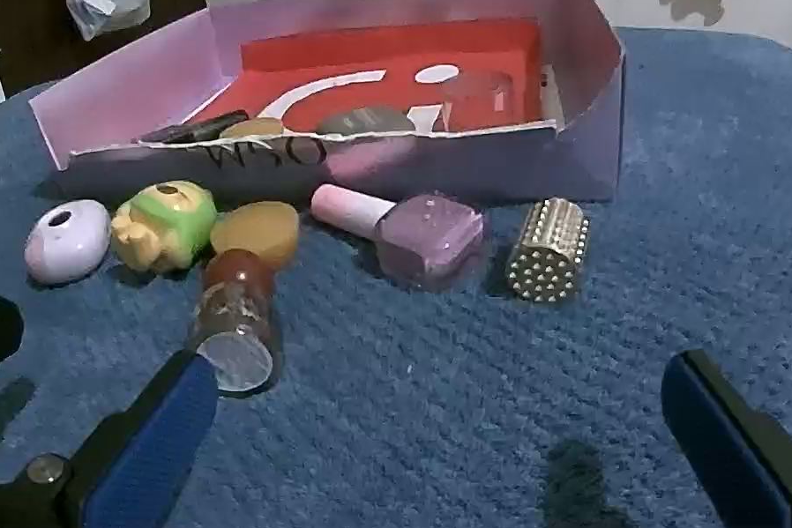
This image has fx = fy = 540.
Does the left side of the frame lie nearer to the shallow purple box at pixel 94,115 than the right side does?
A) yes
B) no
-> A
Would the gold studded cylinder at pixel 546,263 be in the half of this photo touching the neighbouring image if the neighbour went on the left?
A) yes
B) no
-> B
